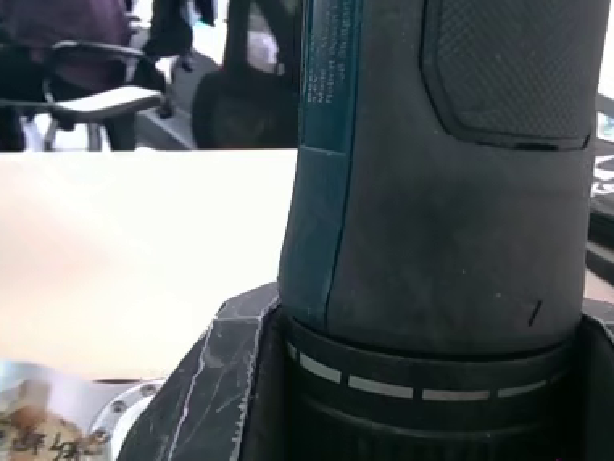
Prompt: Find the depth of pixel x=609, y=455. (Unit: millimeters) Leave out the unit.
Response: 67

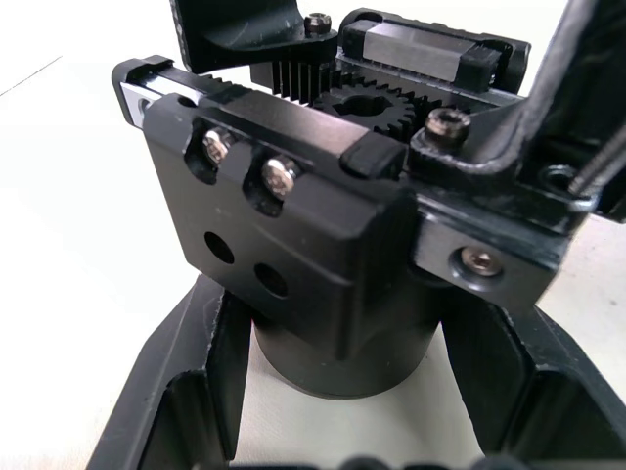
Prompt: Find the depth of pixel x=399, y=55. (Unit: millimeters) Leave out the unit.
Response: 69

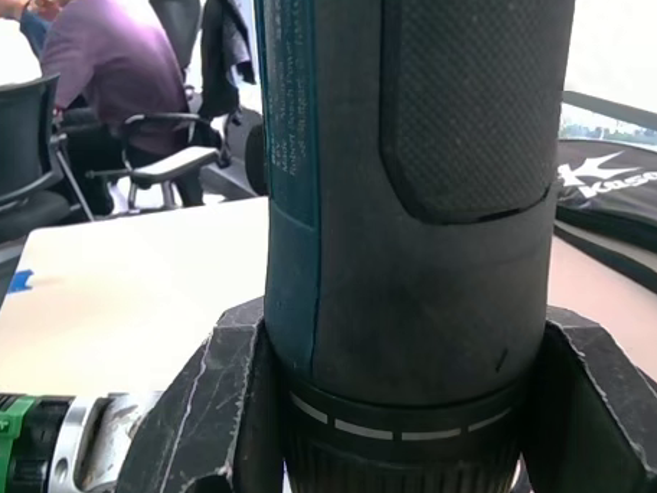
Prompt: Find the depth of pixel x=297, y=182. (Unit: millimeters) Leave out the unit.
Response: 65

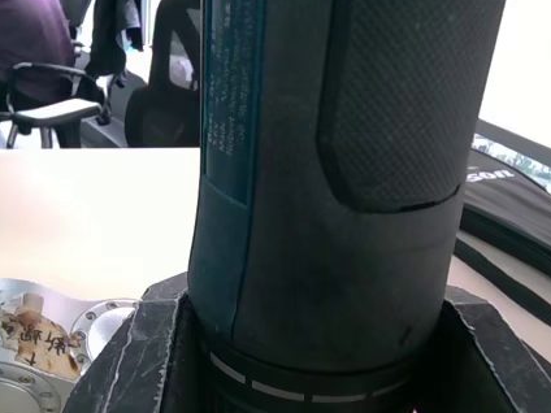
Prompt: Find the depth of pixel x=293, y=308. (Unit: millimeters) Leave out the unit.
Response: 64

